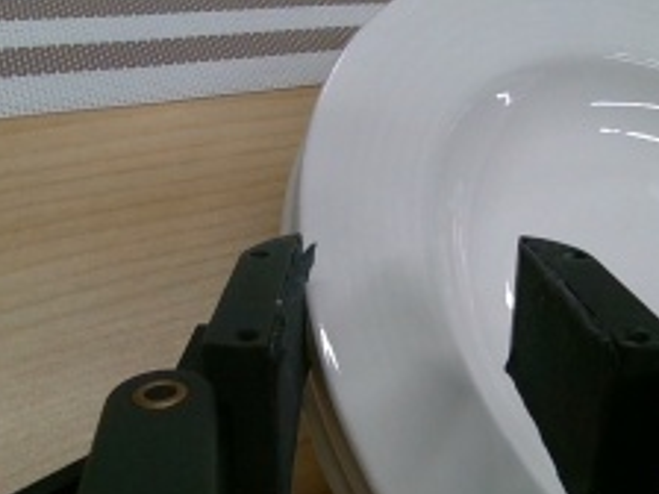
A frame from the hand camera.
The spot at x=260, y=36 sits 0.215 metres from the camera.
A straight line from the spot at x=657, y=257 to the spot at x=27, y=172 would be 0.174 metres long.
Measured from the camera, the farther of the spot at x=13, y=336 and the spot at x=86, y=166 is the spot at x=86, y=166.
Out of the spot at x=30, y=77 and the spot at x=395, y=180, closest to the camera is the spot at x=395, y=180.
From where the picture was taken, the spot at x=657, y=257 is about 0.179 metres away.
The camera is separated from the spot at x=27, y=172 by 0.168 metres.
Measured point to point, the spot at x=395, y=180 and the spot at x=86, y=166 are 0.095 metres apart.
